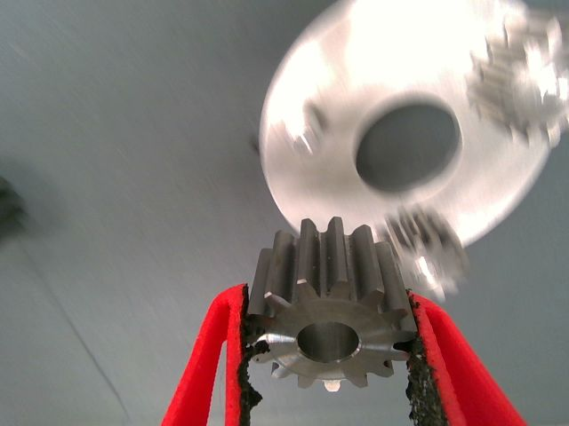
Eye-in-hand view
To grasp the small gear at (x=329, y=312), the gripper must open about 4 cm.
